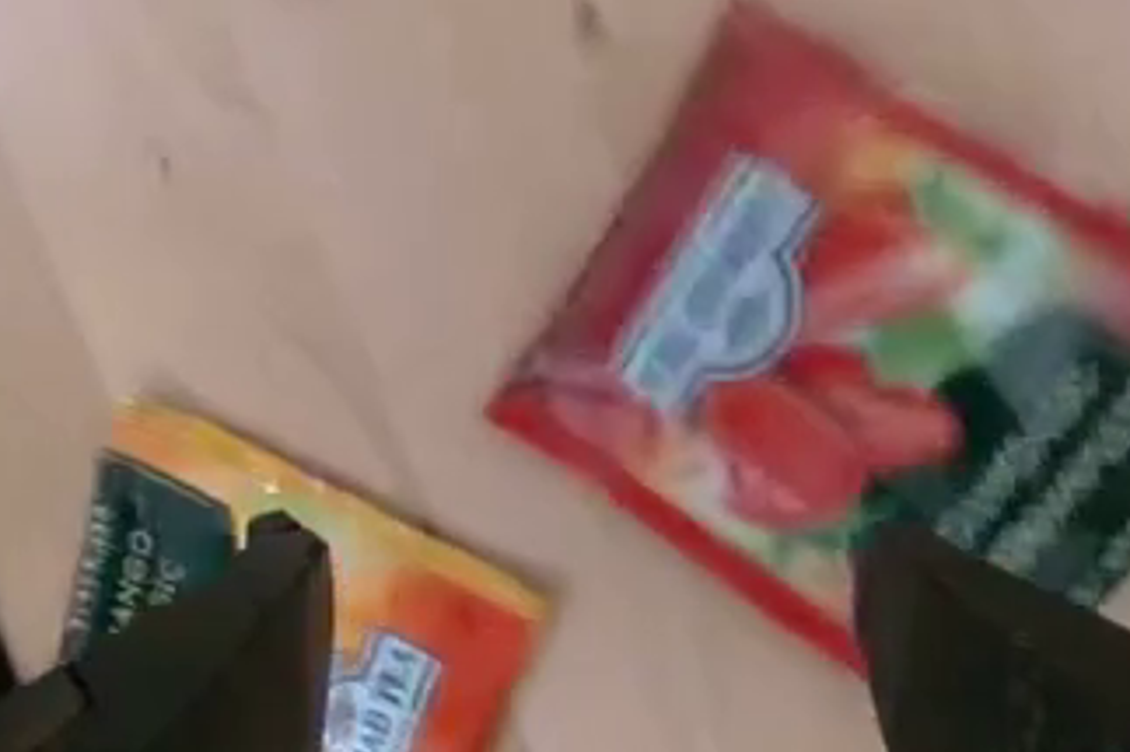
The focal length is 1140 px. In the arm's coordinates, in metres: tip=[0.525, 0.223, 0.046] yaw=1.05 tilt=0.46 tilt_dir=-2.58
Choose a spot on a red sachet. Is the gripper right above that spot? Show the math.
Red sachet: at (900, 379)
Where the gripper would land: (721, 484)
Error right in the picture ≈ 0.022 m
Error up in the picture ≈ 0.015 m
Picture right, in the arm's axes = (cos(yaw), sin(yaw)) = (cos(1.05), sin(1.05)) = (0.498, 0.867)
Picture up, in the arm's axes = (-sin(yaw), cos(yaw)) = (-0.867, 0.498)
Move = error right · picture right + error up · picture up = 0.022 · (0.498, 0.867) + 0.015 · (-0.867, 0.498) = (-0.002, 0.027) m
Goal = tip + move = (0.525, 0.223) + (-0.002, 0.027) = (0.523, 0.250) m
Length of the move = √((-0.002)² + 0.027²) = 0.027 m
Lined up (within 0.02 m)? 0.027 ≥ 0.02, so no
